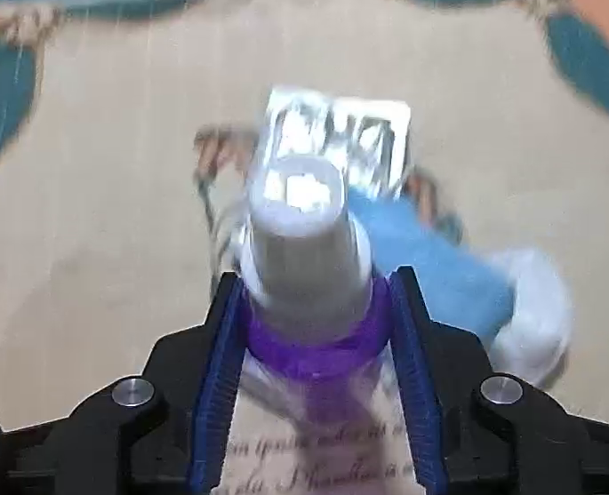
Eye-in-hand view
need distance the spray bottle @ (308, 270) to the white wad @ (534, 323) 5.9 inches
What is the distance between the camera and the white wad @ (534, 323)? 8.1 inches
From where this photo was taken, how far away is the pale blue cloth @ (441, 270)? 7.1 inches
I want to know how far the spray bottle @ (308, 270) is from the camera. 3.6 inches
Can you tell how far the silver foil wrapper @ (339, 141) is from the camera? 9.7 inches
